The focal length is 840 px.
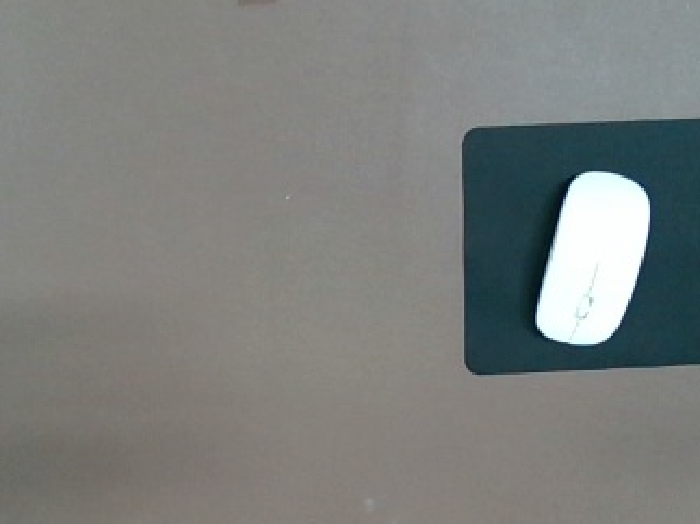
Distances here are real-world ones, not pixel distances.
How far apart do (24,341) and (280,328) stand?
16.8 cm

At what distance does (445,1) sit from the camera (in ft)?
1.762

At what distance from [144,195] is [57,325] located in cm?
10.3

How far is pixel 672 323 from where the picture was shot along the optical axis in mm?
572

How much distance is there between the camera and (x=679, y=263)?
22.34 inches

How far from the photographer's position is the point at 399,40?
538 mm

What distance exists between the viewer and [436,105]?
54.4 cm

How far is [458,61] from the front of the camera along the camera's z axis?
0.542 m

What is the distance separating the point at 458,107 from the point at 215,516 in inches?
12.45

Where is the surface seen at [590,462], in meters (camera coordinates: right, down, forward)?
(0.165, 0.139, 0.578)

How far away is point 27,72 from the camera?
52.2 centimetres

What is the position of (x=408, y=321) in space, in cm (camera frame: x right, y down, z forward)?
(3.8, 4.0, 55.7)

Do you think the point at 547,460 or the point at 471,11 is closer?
the point at 471,11

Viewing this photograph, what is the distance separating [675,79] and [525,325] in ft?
0.598

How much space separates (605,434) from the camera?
0.577 metres

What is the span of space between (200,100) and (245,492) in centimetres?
26.1

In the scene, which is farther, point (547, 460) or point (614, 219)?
point (547, 460)

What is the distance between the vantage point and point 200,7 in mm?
526

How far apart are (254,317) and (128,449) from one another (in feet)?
0.409

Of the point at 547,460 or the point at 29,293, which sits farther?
the point at 547,460

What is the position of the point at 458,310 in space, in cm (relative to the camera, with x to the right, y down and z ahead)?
(7.1, 3.3, 55.9)
